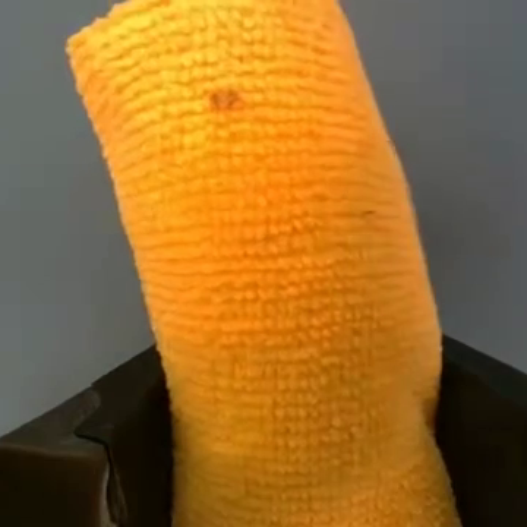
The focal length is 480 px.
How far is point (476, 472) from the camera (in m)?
0.078
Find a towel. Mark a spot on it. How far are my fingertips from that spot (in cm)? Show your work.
Where the fingertips would meet: pixel (302, 351), depth ≈ 11.0 cm
Towel: pixel (271, 220), depth ≈ 6.9 cm
Ahead = object depth − fingertip depth = 6.9 − 11.0 = -4.1 cm
Right of the fingertips ≈ -0.8 cm
Down from the fingertips ≈ -2.6 cm
Straight-line distance = √(ahead² + right² + down²) = √((-4.1)² + (-0.8)² + (-2.6)²) = 4.9 cm
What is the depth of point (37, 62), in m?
0.101
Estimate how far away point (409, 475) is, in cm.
7.9
